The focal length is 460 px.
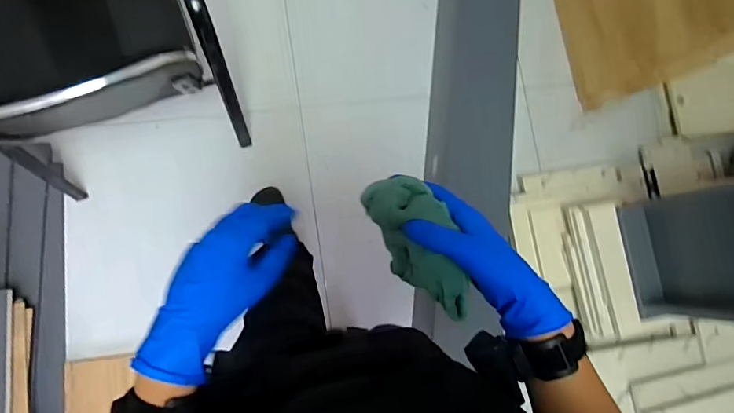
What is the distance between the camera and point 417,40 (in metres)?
1.59

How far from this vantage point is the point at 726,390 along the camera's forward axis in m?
1.39

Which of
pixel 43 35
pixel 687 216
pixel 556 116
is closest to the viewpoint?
pixel 43 35

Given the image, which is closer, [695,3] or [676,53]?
[695,3]

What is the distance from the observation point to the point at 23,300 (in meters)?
1.18

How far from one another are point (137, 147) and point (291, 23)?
627 millimetres

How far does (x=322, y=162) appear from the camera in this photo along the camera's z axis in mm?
1495

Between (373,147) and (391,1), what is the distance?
0.52 m

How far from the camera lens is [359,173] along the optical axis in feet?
5.02

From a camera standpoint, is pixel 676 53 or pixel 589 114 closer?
pixel 676 53

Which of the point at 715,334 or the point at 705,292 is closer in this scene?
the point at 705,292

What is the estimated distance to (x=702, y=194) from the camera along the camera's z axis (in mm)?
1166

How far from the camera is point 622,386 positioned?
1390 mm

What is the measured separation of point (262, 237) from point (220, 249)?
3.7 cm

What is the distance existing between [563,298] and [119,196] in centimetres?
140.6

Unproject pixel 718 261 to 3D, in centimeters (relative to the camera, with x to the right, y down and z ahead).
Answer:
(89.4, 13.9, 117.6)

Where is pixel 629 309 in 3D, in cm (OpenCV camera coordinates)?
(77.4, 30.4, 136.2)

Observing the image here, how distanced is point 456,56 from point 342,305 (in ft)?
2.87

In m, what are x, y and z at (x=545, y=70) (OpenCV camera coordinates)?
(0.622, -0.474, 1.609)

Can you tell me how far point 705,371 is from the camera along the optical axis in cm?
141.1

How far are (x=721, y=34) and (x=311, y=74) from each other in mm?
1185

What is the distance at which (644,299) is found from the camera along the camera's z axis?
4.768 feet

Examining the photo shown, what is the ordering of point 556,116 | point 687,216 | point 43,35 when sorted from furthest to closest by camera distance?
1. point 556,116
2. point 687,216
3. point 43,35
